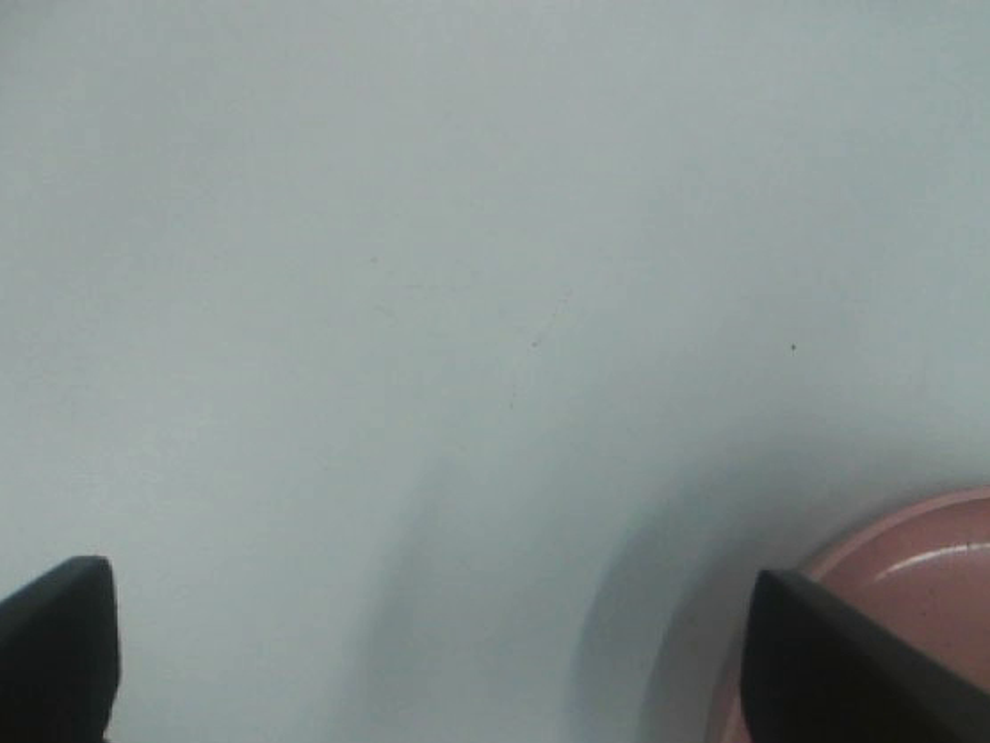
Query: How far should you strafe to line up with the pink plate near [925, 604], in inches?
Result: 6.0 inches to the right.
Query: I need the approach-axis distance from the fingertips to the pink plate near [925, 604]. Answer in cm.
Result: 13.2 centimetres.
